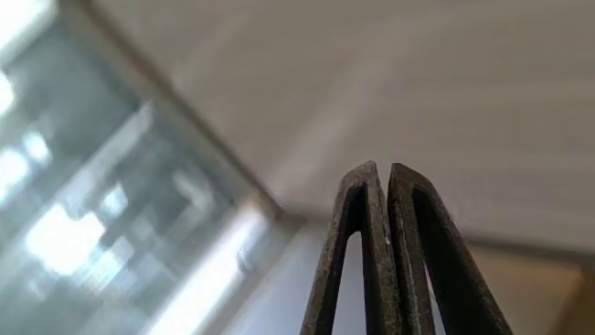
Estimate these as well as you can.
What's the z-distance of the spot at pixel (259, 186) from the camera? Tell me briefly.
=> Roughly 709 mm from the viewpoint.
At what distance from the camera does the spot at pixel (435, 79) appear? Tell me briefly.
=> 350 mm.
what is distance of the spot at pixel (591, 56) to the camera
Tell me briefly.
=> 272 mm, roughly.
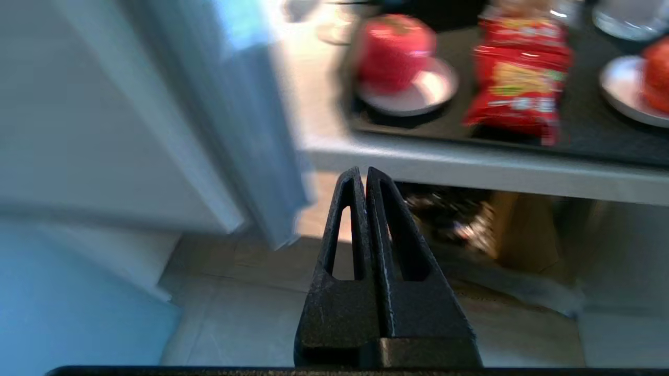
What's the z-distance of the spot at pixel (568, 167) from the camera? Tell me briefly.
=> Roughly 327 mm from the viewpoint.
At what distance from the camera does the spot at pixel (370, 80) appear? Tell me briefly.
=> 397 mm.
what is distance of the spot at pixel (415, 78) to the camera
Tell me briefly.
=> 393 mm, roughly.
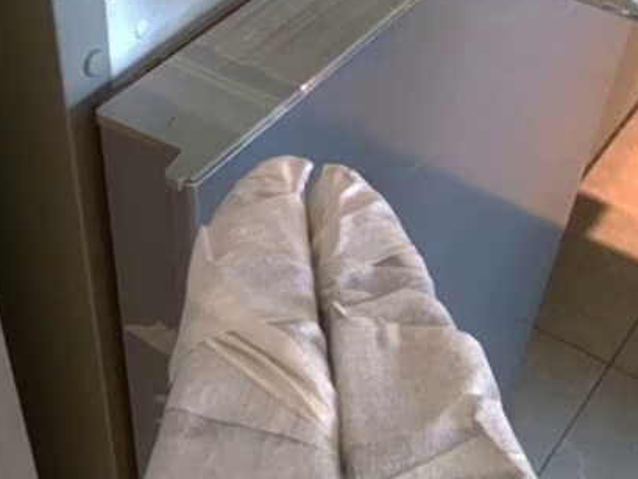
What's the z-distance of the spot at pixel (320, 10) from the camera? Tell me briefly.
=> Roughly 447 mm from the viewpoint.
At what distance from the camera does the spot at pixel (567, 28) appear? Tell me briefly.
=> 711 mm.
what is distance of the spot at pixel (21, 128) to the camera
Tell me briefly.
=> 394 mm, roughly.
